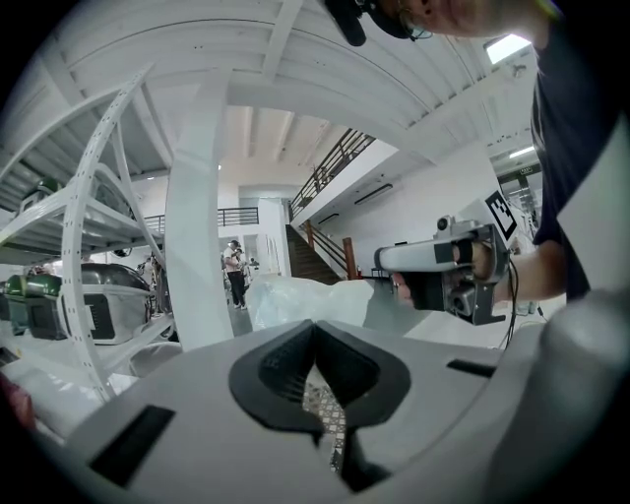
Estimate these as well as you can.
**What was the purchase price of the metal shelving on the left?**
The price of the shelving cannot be determined from the photo.

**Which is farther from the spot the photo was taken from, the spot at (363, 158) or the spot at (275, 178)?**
The spot at (275, 178).

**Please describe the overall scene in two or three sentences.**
The photo shows a wide-angle view of a bright, white interior with a high ceiling, a staircase and an upper level with railings. Metal shelving holding various items stands on the left, while a person on the right wears or holds a device bearing a black-and-white square marker. Another person is visible in the background.

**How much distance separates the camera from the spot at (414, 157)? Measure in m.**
2.23m.

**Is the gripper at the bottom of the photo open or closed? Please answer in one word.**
Closed

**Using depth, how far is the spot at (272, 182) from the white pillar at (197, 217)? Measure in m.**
6.35m.

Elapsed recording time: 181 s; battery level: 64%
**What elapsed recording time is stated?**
The stated elapsed recording time is 181 s.

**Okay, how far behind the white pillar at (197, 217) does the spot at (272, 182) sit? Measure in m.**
5.53m.

